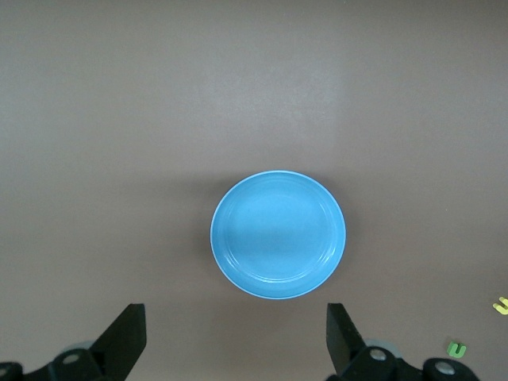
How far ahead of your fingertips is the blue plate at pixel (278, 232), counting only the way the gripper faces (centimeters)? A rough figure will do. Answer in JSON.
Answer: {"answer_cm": 30}
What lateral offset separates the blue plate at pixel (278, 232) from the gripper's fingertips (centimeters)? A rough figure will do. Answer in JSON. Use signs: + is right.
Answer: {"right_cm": 4}
